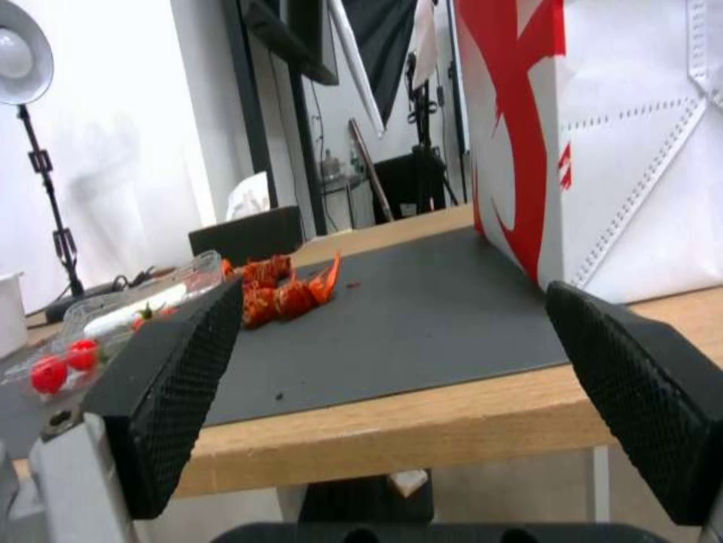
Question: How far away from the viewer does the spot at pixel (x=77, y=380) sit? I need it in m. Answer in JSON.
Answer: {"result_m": 0.377}

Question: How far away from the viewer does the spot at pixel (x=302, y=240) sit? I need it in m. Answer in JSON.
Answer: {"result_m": 0.868}

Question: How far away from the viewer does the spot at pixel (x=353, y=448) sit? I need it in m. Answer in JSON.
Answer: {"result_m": 0.200}

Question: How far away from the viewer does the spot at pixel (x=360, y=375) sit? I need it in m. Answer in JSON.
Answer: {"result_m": 0.252}

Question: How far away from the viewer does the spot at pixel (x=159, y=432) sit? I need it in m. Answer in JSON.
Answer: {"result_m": 0.074}

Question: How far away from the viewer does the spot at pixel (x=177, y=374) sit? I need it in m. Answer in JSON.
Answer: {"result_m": 0.080}

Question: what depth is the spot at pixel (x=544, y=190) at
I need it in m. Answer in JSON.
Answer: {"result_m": 0.253}

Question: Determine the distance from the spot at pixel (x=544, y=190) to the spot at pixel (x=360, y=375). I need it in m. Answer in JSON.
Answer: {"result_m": 0.161}

